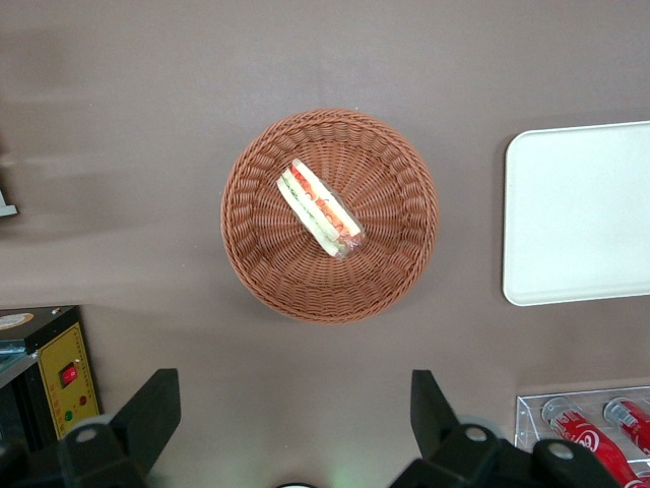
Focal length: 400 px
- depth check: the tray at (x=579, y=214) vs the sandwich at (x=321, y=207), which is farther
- Looks like the tray.
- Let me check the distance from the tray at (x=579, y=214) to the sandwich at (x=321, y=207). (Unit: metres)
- I get 0.403 metres.
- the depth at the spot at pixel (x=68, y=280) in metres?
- I'd estimate 0.598 metres.
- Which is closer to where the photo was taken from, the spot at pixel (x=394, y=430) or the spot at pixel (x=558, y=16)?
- The spot at pixel (x=558, y=16) is in front.
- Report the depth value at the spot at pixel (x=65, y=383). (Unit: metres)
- The depth is 0.556 metres.
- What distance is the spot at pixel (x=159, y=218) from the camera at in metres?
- 0.579 metres, roughly.
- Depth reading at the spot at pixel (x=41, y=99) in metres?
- The camera is 0.537 metres from the spot at pixel (x=41, y=99).
